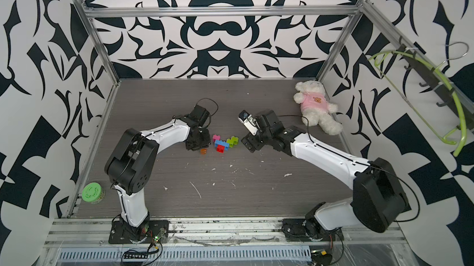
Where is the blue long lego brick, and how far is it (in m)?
(226, 145), 0.938 m
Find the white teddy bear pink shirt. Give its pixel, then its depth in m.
(310, 95), 1.043 m
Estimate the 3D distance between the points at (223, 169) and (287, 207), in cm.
27.6
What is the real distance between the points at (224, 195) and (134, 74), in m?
0.81
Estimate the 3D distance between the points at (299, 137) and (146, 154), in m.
0.41
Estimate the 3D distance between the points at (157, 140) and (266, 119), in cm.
33.9
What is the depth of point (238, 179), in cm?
87.6
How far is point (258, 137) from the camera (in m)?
0.76
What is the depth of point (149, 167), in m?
0.51
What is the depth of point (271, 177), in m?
0.89
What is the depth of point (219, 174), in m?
0.89
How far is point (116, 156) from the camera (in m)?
0.51
